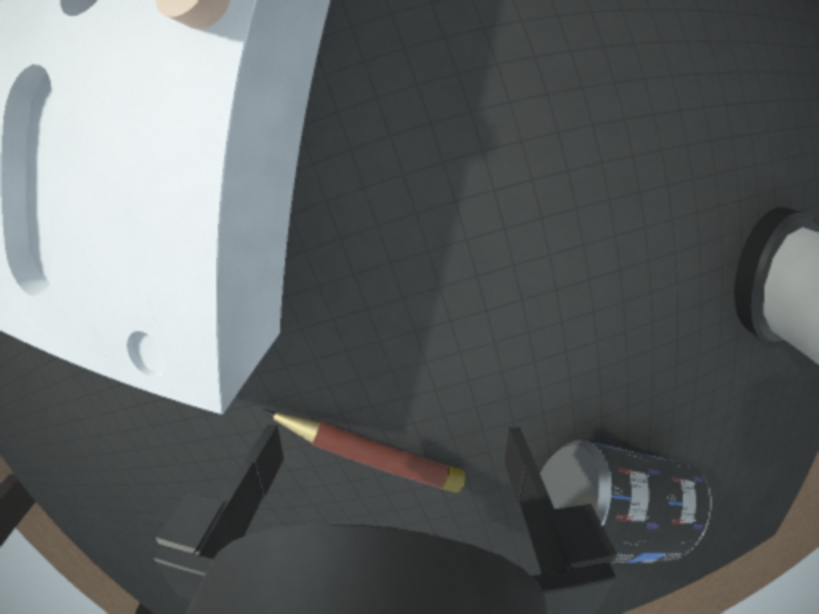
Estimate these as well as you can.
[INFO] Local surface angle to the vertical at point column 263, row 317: 0 deg
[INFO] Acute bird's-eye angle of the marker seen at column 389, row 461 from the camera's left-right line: 25 deg
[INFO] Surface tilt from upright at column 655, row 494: 32 deg
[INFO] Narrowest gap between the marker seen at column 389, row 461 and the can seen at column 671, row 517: 0.05 m
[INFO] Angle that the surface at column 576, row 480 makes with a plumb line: 0 deg
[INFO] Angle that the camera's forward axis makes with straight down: 22 deg
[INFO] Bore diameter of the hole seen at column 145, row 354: 0.02 m
